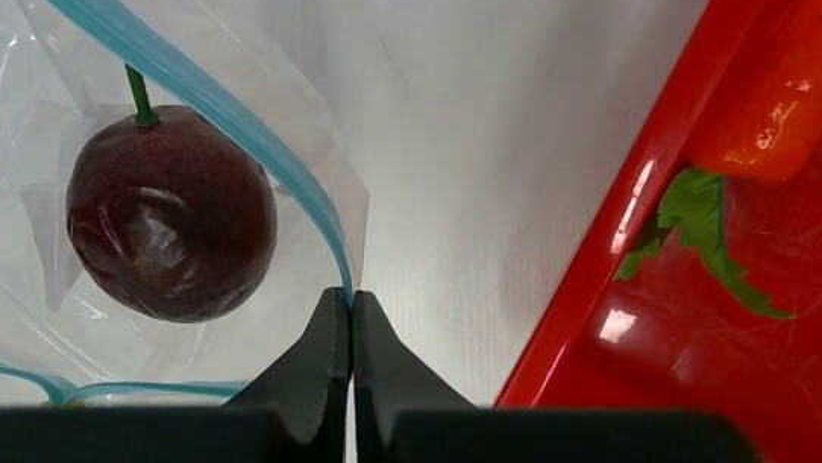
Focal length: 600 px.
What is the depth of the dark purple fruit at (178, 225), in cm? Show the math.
Actual span ≈ 6.1 cm
Endpoints: (85, 147), (255, 289)
Span in the image = √((255 − 85)² + (289 − 147)²) = 222 px
Distance from the camera = focal length × actual span ÷ span in the image = 600 × 6.1 ÷ 222 = 16.5 cm
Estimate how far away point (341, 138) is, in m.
0.297
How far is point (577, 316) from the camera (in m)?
0.199
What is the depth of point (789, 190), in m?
0.232
